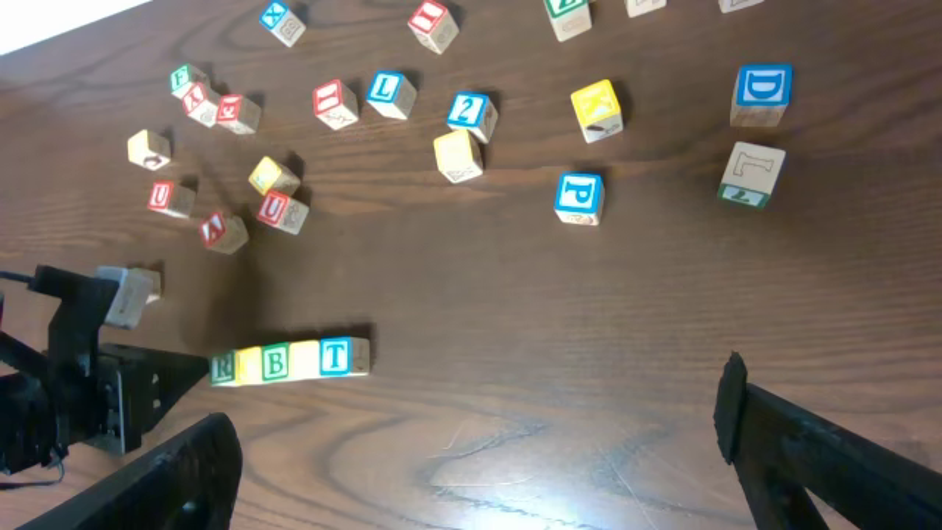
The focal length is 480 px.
- Which of the two, the red-lettered cube @ (334, 97) or the yellow block @ (593, 100), is physically smaller?
- The yellow block.
- With the red-lettered cube @ (334, 97) as the reference, is the yellow block @ (593, 100) to its left or right in the image?
- Right.
